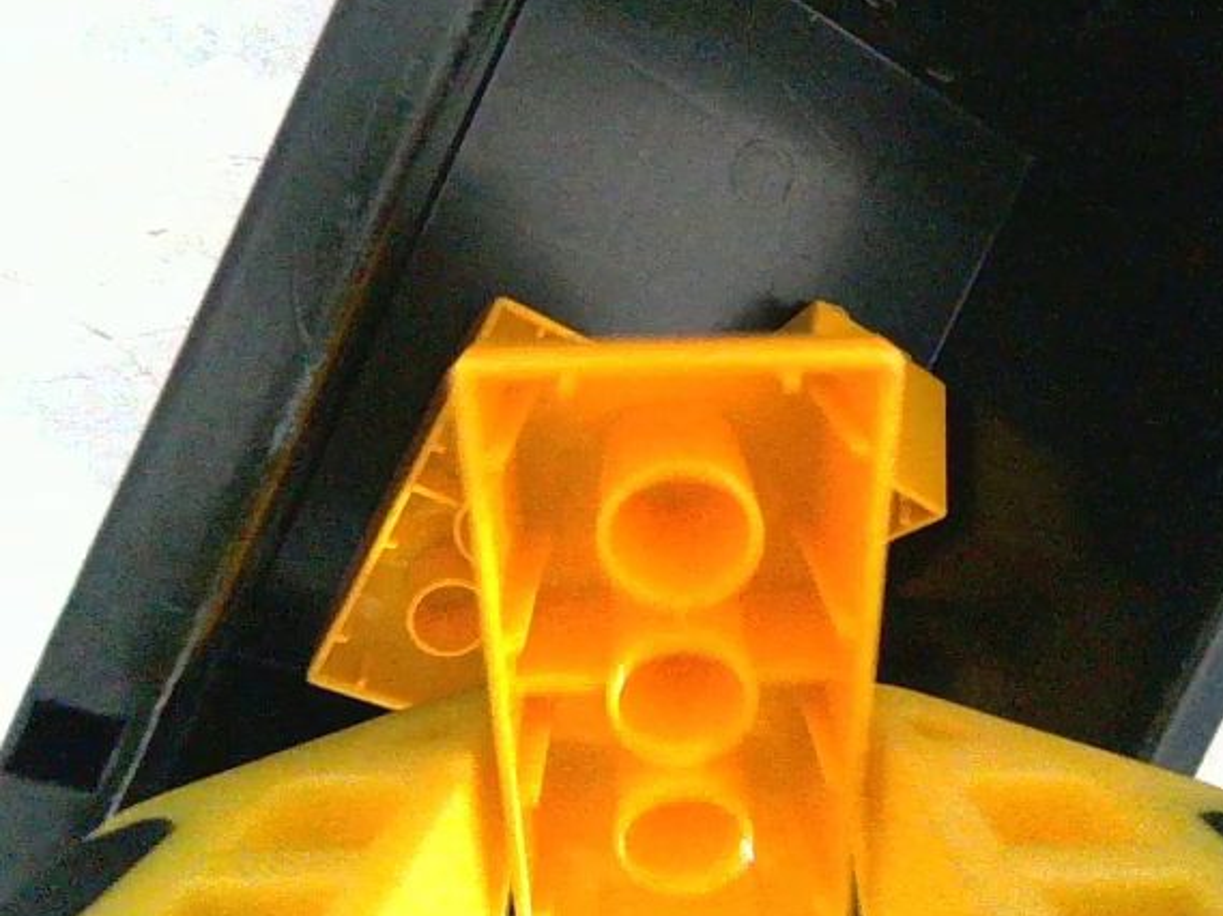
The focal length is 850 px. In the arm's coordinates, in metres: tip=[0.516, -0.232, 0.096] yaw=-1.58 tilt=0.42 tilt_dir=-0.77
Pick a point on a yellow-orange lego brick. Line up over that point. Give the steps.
Yellow-orange lego brick: at (680, 497)
Where the gripper would land: (682, 728)
Gap right in the picture ≈ -0.004 m
Gap up in the picture ≈ 0.030 m
Picture right, in the arm's axes = (cos(yaw), sin(yaw)) = (cos(-1.58), sin(-1.58)) = (-0.009, -1.000)
Picture up, in the arm's axes = (-sin(yaw), cos(yaw)) = (1.000, -0.009)
Move = gap right × picture right + gap up × picture up = -0.004 × (-0.009, -1.000) + 0.030 × (1.000, -0.009) = (0.030, 0.004) m
New position = tip + move = (0.516, -0.232) + (0.030, 0.004) = (0.546, -0.228) m
Length of the move = √(0.030² + 0.004²) = 0.030 m
Lined up to begin with (within 0.02 m)? 0.030 ≥ 0.02, so no
